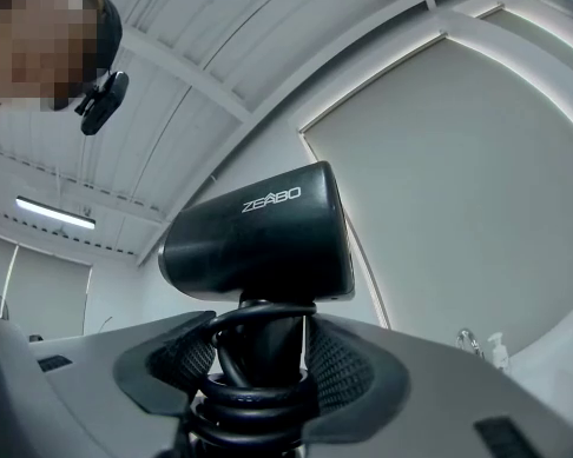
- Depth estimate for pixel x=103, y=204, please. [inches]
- approximately 68.1 in
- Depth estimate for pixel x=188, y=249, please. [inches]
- approximately 3.9 in
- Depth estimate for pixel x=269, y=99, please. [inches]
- approximately 53.0 in
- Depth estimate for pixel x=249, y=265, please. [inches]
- approximately 3.7 in
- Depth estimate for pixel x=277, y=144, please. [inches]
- approximately 55.5 in
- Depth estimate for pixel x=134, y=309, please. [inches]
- approximately 118.6 in
